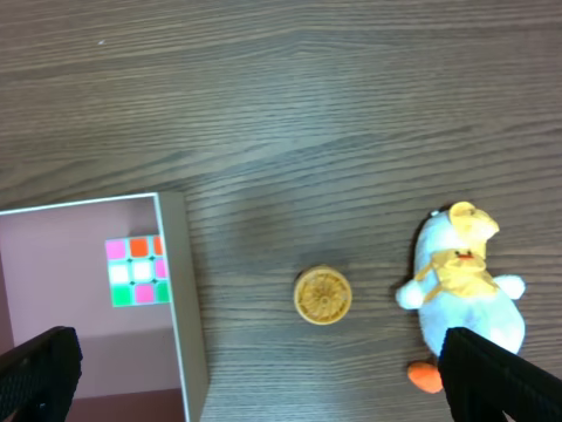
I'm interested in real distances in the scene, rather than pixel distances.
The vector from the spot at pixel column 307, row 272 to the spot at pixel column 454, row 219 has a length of 13 cm.
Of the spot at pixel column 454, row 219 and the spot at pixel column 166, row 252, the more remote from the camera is the spot at pixel column 454, row 219.
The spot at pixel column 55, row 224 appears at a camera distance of 35 cm.
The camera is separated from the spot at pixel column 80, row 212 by 35 cm.
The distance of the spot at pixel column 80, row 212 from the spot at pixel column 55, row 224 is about 3 cm.
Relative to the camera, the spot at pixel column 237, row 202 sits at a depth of 36 cm.
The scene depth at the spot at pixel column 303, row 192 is 36 cm.
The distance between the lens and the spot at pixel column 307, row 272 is 34 cm.
